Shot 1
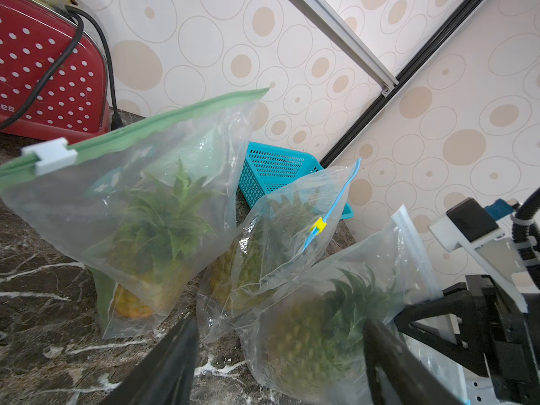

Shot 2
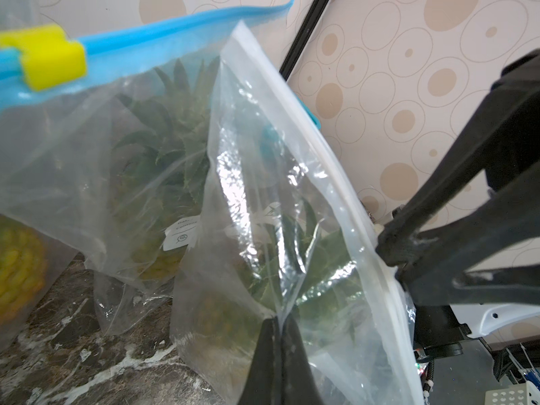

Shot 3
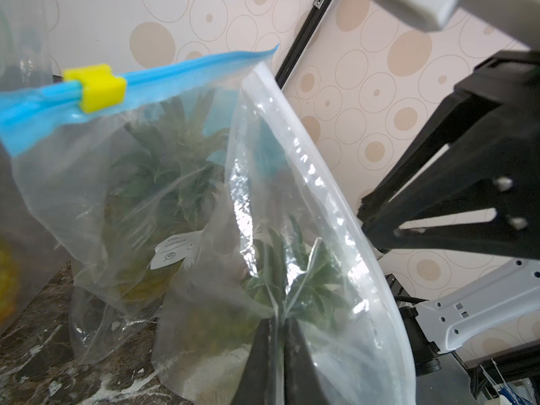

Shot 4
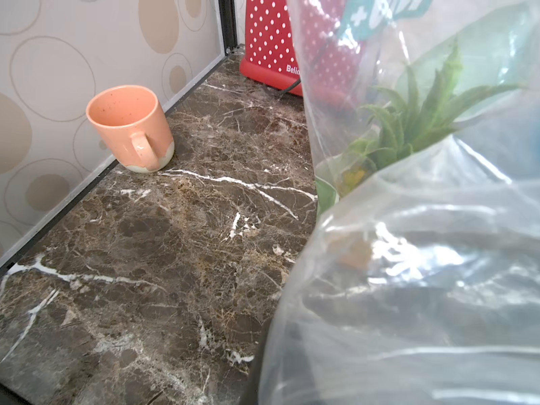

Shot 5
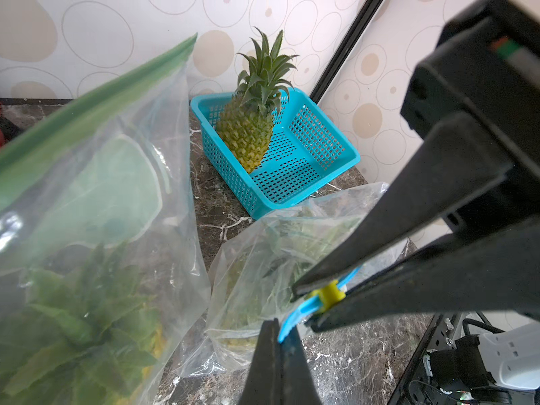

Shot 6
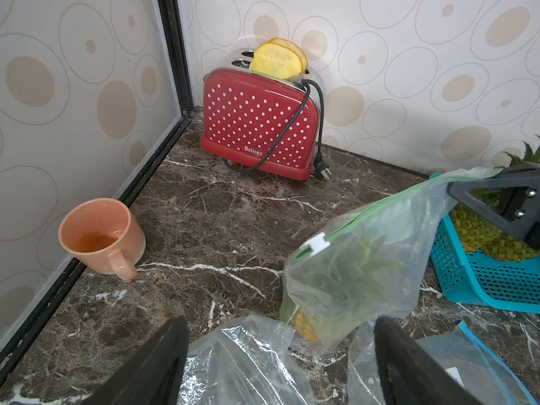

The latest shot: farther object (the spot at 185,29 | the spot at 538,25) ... the spot at 185,29
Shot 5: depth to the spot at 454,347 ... 47.9 centimeters
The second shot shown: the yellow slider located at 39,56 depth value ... 5.6 centimeters
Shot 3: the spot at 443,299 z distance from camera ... 34.5 centimeters
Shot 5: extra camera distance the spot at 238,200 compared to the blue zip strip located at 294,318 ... 38.8 centimeters
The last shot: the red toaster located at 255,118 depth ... 46.7 centimeters
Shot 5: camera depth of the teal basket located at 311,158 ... 65.3 centimeters
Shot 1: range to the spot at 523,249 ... 17.6 centimeters
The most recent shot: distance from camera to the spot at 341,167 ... 60.6 centimeters
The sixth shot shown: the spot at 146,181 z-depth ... 52.3 centimeters
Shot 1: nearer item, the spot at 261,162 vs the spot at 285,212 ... the spot at 285,212
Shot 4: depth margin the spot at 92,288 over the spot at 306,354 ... 12.1 centimeters
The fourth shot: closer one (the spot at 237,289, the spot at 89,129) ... the spot at 237,289
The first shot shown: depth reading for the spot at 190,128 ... 18.1 centimeters
